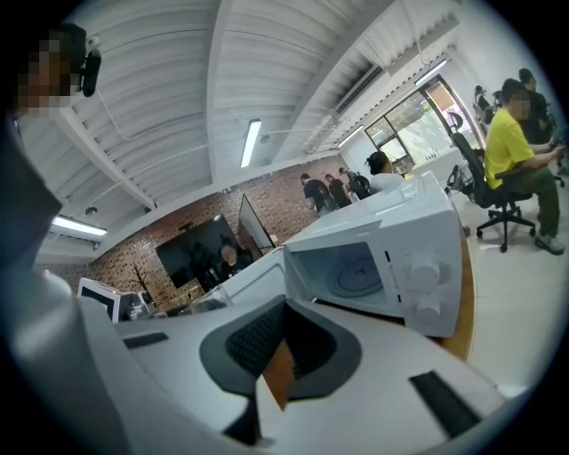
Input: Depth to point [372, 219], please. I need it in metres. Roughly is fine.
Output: 0.20 m.
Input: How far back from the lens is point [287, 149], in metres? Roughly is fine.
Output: 3.84 m.
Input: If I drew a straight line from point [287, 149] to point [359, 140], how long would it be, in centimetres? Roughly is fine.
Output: 300 cm.
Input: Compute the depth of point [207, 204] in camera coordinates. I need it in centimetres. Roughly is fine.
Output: 281 cm.
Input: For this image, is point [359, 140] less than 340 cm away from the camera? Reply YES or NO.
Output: NO.
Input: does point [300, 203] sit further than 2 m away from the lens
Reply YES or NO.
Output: YES.
